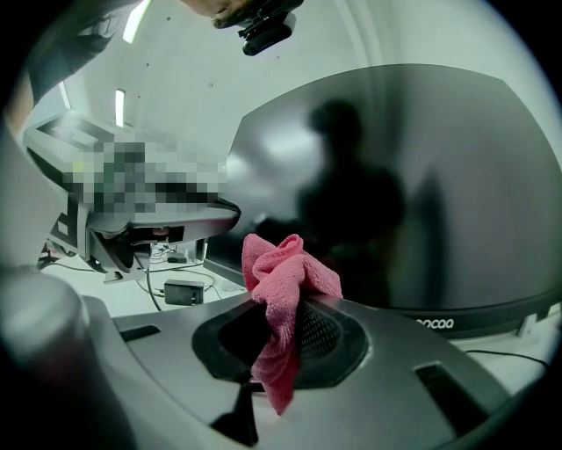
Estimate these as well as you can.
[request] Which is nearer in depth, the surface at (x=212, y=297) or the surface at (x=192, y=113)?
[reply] surface at (x=212, y=297)
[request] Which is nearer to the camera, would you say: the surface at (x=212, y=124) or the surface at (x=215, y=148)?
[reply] surface at (x=212, y=124)
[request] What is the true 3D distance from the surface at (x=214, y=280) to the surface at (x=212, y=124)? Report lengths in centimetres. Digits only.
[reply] 355.5
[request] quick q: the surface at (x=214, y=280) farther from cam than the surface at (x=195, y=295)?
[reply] yes
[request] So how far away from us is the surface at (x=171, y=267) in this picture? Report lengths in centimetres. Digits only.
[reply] 46.0
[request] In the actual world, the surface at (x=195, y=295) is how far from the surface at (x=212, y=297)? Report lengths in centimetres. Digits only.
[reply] 8.5
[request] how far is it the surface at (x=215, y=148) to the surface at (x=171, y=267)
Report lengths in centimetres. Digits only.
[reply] 408.0
